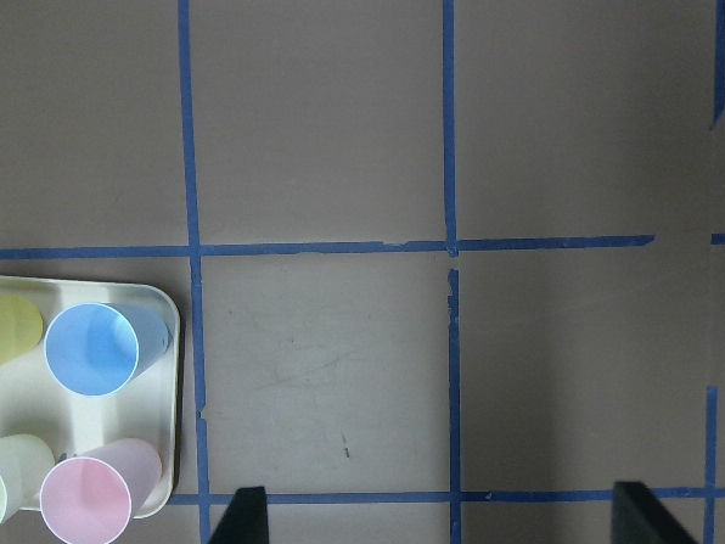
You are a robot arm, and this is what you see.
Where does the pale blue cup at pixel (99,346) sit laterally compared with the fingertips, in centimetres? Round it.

left 28

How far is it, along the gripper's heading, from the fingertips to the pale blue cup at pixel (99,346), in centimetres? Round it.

34

